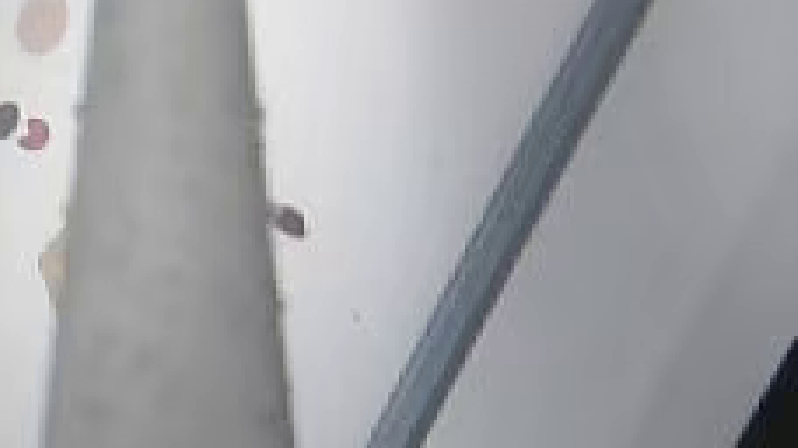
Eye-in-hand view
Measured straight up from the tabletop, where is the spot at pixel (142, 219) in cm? 24.3
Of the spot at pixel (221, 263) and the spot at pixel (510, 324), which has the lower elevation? spot at pixel (510, 324)
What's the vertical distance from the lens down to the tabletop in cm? 35.7
